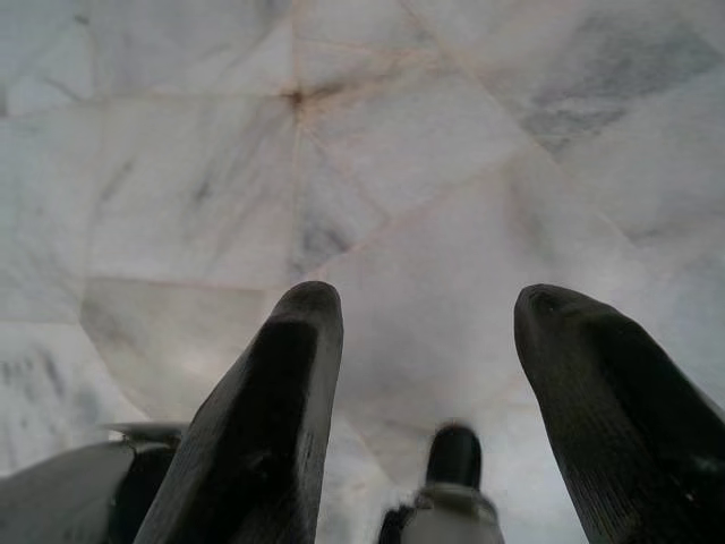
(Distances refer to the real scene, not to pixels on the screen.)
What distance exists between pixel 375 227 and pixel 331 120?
191mm

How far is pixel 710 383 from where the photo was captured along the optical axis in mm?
579

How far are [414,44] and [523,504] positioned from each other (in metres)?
0.684

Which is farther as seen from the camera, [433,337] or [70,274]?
[70,274]

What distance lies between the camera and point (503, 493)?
610mm

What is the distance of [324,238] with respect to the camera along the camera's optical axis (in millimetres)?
715

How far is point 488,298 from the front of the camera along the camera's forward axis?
0.649m

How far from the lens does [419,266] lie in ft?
2.218

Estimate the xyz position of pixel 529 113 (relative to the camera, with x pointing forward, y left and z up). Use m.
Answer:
(0.668, -0.244, 0.222)

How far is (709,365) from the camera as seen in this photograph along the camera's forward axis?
1.910ft

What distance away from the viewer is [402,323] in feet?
2.198

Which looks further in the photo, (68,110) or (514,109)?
(68,110)

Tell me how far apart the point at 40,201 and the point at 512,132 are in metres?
0.856

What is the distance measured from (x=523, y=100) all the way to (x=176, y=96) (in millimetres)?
598

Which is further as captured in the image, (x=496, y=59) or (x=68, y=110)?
(x=68, y=110)

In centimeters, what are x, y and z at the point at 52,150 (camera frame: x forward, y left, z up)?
(87.3, 58.7, 22.1)

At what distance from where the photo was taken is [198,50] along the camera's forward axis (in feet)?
2.728

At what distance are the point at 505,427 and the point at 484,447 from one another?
3.9cm

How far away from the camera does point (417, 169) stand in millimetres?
694

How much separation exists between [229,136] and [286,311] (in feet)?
2.525

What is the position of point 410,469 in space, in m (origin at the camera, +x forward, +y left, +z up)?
(0.639, -0.068, -0.283)
